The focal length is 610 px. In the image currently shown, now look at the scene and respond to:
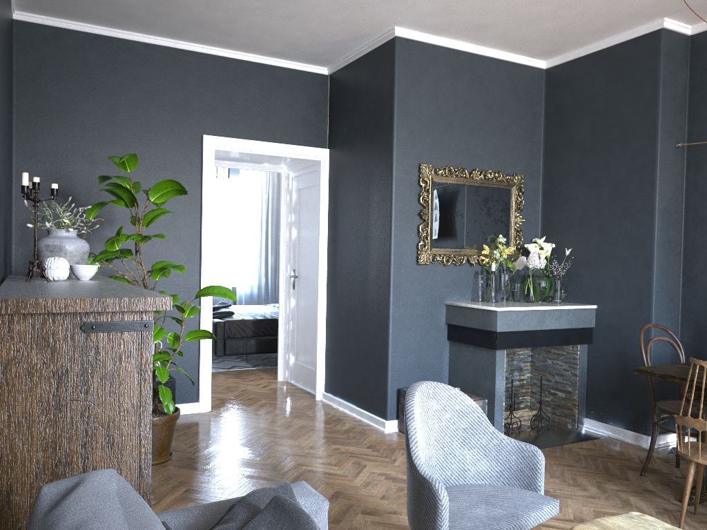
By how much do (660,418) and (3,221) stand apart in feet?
13.7

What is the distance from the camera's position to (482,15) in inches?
167

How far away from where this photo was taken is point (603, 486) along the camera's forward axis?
11.7 feet

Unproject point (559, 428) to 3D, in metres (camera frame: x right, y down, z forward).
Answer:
(1.61, 1.20, 4.78)

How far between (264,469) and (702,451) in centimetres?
239

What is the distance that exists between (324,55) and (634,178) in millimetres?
2649

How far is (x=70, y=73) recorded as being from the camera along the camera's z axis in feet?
14.9

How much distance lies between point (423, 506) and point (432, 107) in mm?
3405

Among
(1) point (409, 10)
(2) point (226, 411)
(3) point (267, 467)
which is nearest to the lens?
(3) point (267, 467)

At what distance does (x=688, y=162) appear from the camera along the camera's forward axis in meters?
4.41

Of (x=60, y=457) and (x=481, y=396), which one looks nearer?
(x=60, y=457)

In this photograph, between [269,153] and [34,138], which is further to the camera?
[269,153]

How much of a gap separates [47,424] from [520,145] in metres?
4.40

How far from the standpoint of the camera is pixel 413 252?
4663mm

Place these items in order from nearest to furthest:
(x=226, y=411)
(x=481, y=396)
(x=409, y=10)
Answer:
1. (x=409, y=10)
2. (x=481, y=396)
3. (x=226, y=411)

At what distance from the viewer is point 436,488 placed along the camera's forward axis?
196 centimetres

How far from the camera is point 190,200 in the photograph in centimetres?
498

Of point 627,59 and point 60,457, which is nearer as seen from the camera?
point 60,457

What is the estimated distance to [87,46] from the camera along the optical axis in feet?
15.0

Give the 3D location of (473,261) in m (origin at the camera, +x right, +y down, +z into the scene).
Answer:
(0.96, -0.11, 4.88)

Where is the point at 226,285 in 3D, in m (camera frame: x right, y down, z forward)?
(-2.02, 0.17, 9.72)

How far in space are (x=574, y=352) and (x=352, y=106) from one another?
269 centimetres

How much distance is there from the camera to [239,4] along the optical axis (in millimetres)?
4150
